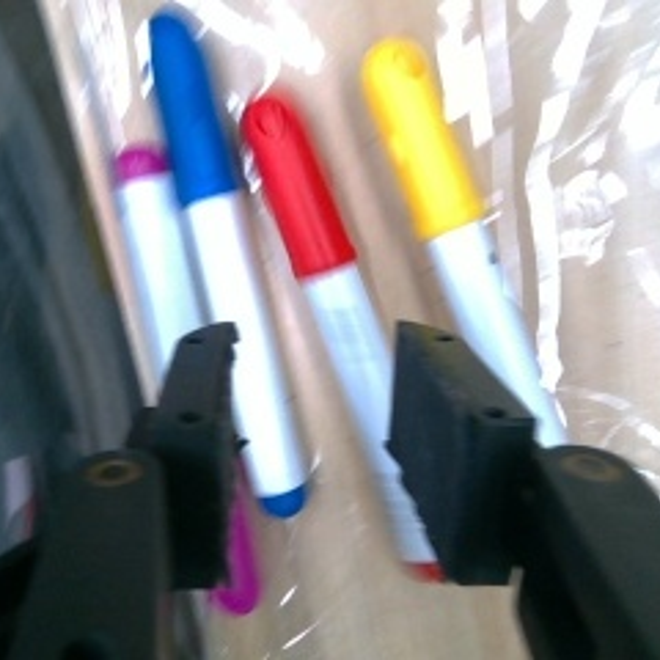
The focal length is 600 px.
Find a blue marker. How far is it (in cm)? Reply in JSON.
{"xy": [215, 248], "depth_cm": 15.0}
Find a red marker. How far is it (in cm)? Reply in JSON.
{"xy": [328, 268], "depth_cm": 14.7}
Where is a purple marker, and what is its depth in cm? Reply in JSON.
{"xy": [152, 262], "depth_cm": 15.5}
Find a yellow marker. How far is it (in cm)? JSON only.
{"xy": [452, 207], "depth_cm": 13.9}
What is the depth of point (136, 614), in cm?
5.1
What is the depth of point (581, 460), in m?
0.071
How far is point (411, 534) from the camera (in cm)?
16.3
